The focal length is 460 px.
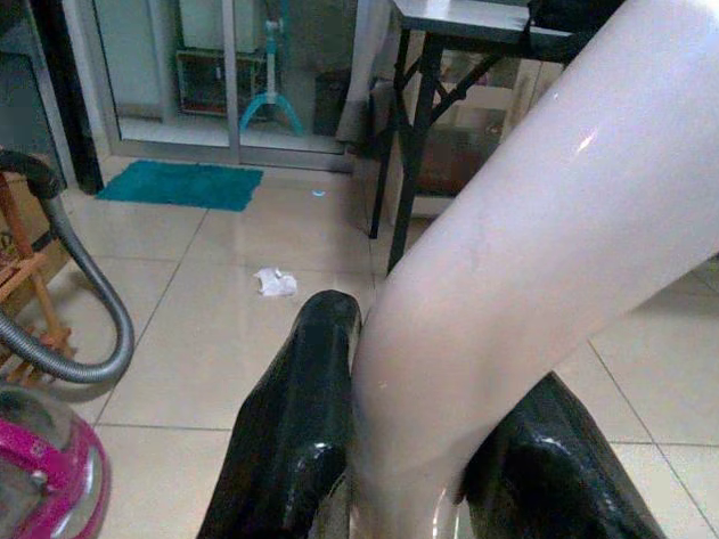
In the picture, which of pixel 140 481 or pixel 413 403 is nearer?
pixel 413 403

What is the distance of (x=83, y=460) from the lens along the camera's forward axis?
626mm

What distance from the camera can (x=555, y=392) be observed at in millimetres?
63

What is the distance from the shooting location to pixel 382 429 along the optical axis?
6.4 centimetres

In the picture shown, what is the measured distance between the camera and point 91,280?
3.300 ft

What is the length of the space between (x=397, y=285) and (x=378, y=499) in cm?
3.4

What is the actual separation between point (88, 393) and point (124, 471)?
181mm

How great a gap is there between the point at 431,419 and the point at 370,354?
0.01 metres

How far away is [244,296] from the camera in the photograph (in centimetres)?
108.8

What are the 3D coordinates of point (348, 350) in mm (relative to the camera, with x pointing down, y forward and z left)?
(12, 67, 2)

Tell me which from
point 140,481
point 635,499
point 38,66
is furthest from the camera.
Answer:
point 38,66

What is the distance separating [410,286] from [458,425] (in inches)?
0.75

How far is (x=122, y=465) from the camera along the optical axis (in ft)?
2.47

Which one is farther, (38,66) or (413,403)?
(38,66)

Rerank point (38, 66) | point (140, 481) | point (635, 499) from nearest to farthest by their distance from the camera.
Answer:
point (635, 499) → point (140, 481) → point (38, 66)

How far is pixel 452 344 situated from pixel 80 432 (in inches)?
29.36

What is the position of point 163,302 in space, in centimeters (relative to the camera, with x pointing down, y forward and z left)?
(7.6, 105.7, 44.9)

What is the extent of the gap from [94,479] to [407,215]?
24.22 inches

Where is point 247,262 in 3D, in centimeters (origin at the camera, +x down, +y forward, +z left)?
(-1.8, 119.6, 28.9)

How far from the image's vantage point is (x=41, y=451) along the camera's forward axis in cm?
55.4

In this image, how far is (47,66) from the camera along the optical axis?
1.28 meters

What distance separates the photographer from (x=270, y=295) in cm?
109.7

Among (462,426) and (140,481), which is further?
(140,481)
